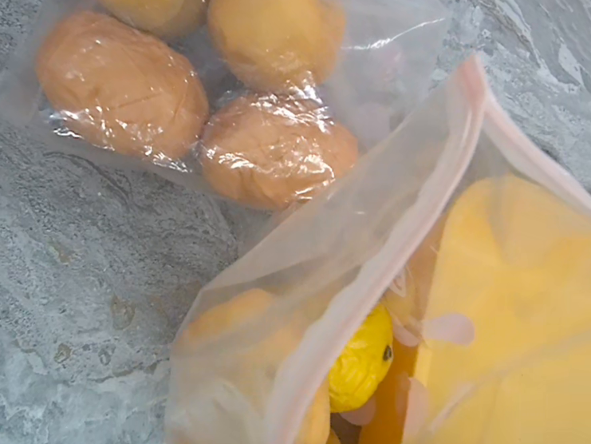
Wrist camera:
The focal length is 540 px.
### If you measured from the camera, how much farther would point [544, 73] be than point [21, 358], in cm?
17.5

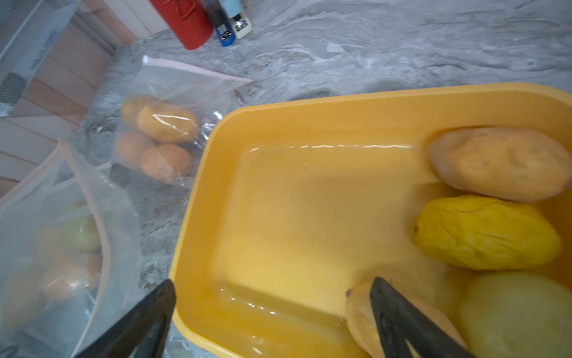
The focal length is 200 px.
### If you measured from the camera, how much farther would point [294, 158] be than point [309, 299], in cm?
6.8

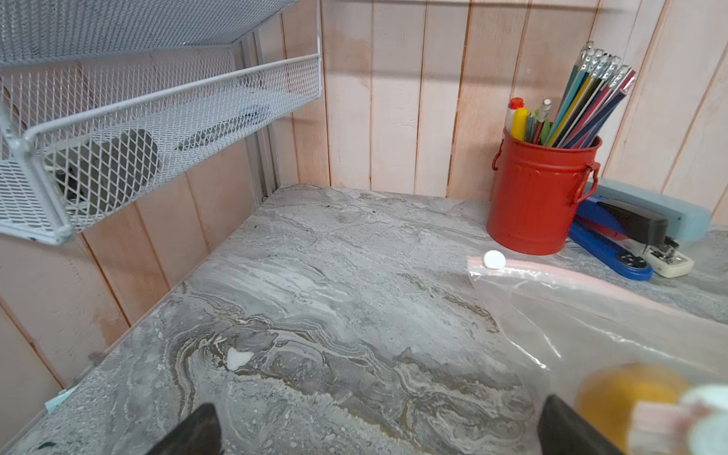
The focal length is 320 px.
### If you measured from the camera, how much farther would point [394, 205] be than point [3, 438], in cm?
20.6

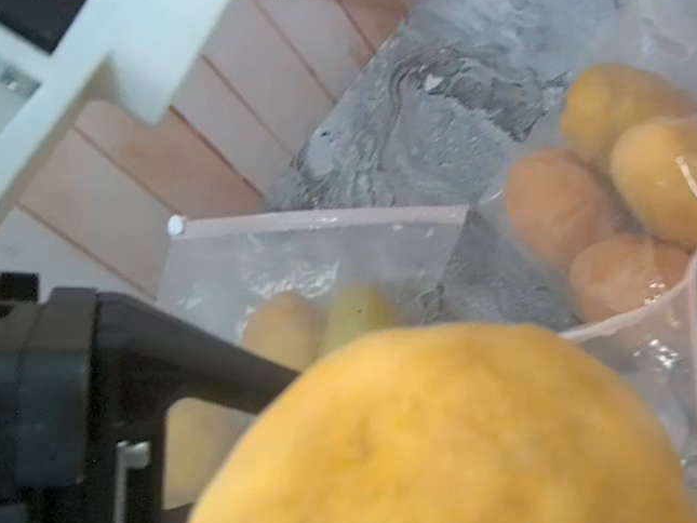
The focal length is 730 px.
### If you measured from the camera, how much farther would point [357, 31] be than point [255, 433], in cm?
72.5

